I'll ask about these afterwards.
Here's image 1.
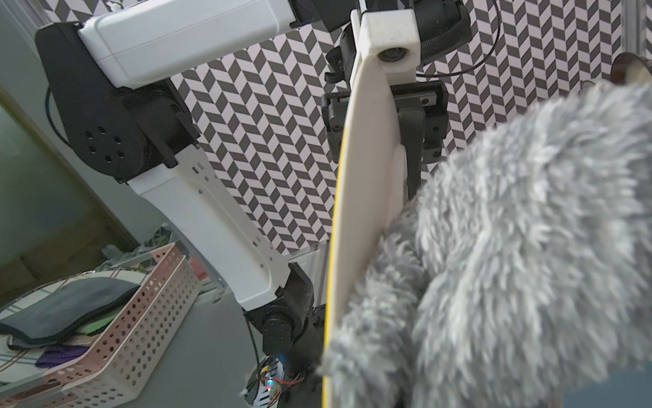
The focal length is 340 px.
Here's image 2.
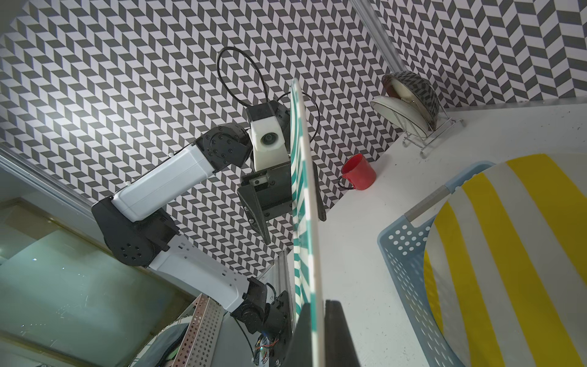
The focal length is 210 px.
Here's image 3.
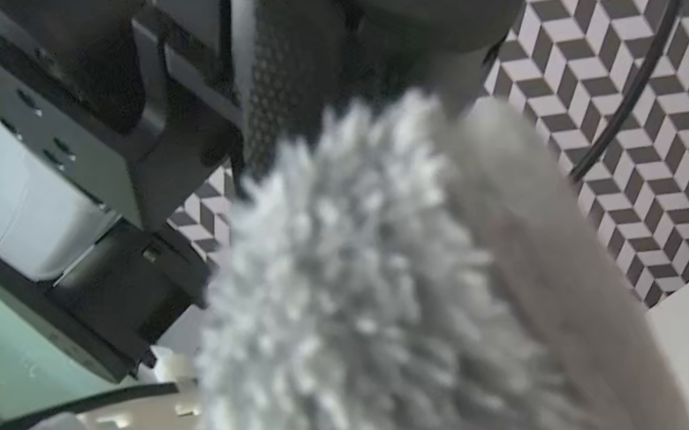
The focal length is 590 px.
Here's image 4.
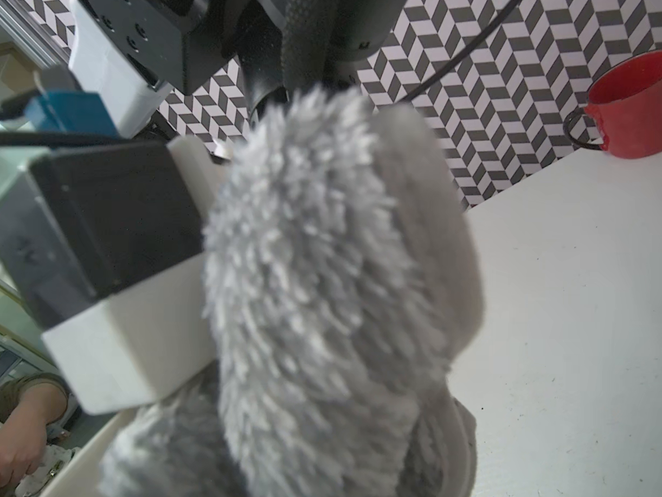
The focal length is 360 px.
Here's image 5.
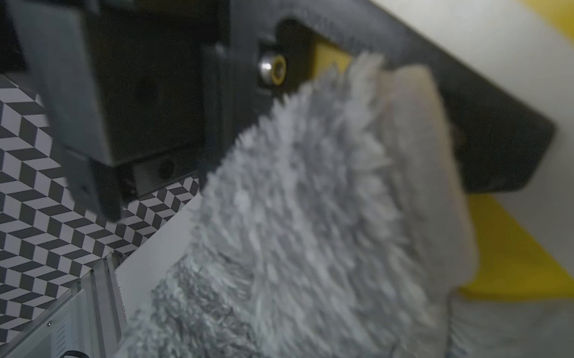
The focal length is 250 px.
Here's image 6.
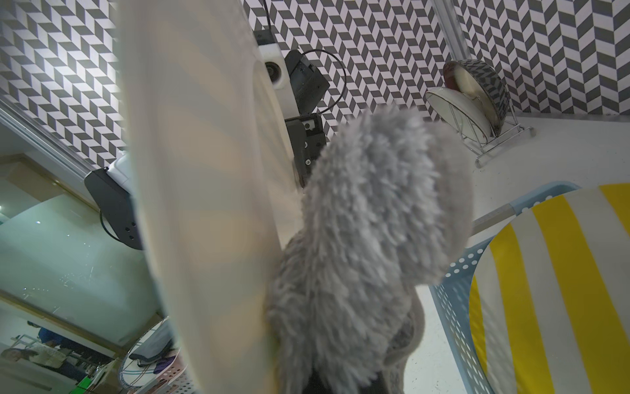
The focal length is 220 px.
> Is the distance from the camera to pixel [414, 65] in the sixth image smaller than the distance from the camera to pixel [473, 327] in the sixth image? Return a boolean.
false
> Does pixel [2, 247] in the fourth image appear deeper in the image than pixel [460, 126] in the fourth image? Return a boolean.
false
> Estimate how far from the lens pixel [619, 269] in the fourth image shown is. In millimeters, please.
roughly 407 mm
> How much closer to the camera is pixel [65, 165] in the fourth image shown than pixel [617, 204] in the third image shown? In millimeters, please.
541 mm
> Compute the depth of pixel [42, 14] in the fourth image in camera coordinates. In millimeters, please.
roughly 590 mm
